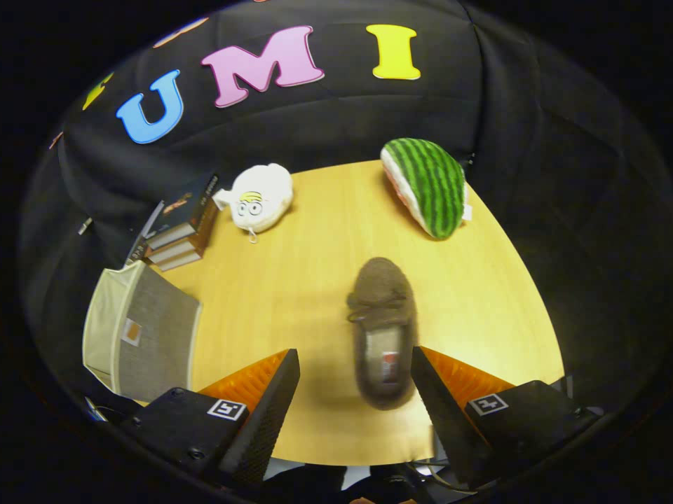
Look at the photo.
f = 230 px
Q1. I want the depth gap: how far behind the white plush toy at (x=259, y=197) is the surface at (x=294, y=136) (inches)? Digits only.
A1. 8.4

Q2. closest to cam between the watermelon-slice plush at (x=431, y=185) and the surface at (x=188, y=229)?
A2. watermelon-slice plush at (x=431, y=185)

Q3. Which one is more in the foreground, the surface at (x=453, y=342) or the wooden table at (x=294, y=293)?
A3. surface at (x=453, y=342)

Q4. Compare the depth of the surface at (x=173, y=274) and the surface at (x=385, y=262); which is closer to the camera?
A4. surface at (x=385, y=262)

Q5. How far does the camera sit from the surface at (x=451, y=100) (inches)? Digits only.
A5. 22.7

